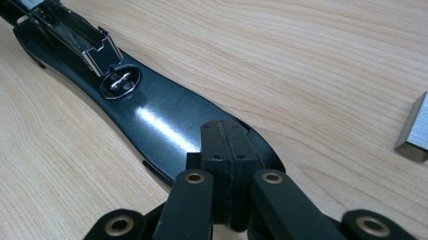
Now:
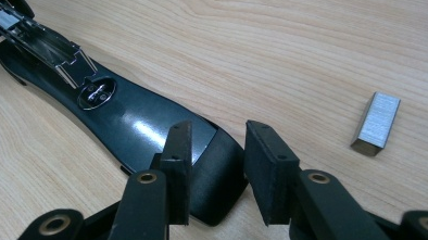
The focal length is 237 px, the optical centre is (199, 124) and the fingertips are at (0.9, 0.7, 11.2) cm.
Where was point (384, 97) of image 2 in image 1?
out of view
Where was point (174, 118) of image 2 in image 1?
[202, 115]
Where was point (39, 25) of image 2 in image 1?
[64, 7]
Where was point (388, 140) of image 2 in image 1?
out of view
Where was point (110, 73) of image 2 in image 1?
[134, 62]
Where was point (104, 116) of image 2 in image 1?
[128, 107]
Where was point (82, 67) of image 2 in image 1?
[108, 55]
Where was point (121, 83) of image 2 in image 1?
[146, 73]
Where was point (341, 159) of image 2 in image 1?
[384, 163]
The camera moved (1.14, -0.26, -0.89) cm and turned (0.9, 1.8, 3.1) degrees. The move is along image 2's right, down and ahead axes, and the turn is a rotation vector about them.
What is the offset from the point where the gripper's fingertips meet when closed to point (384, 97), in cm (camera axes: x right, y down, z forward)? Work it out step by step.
Match in image 1: out of view, so can't triangulate
Estimated depth ≈ 13.1 cm
Right of the camera ≈ 10.4 cm
Down from the camera ≈ -1.5 cm
From the fingertips = (right, down, depth) - fingertips = (10.4, -1.5, 13.1) - (0.9, 0.7, 11.2) = (9.5, -2.2, 1.9) cm
Between the fingers? no
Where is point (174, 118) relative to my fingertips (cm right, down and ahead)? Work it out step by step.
Match in image 1: (202, 115)
Lens distortion: small
Without the rotation = (202, 115) rotated by (-0.9, -1.8, -3.1) degrees = (194, 119)
Shift in x = 194 - 174 = 20 px
Pixels from centre = 194 - 199 = -5 px
Depth = (focal length * move right - pixels from centre * move ahead) / shift = (237 * 1.14 - (-5) * (-0.89)) / 20 = (270.18 - 4.45) / 20 = 265.73 / 20 = 13.3 cm
Right of the camera = (x - centre x) * depth / focal length = (174 - 199) * 13.3 / 237 = -1.4 cm
Down from the camera = (y - centre y) * depth / focal length = (118 - 124) * 13.3 / 237 = -0.3 cm
From the fingertips = (right, down, depth) - fingertips = (-1.4, -0.3, 13.3) - (0.9, 0.7, 11.2) = (-2.3, -1.0, 2.1) cm
Between the fingers? no
